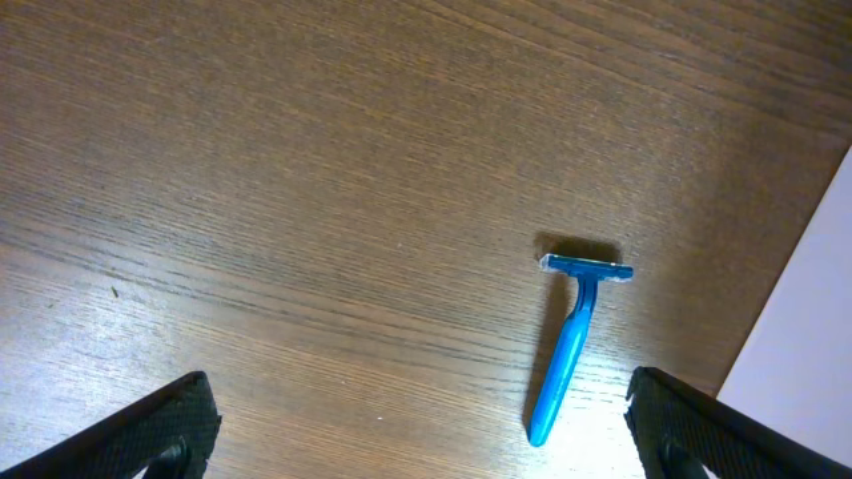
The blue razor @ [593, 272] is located 137 millimeters from the end effector's fingertips.
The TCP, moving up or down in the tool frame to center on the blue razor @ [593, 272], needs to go 31 millimeters down.
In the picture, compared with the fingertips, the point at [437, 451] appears lower.
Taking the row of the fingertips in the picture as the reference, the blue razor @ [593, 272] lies above it.
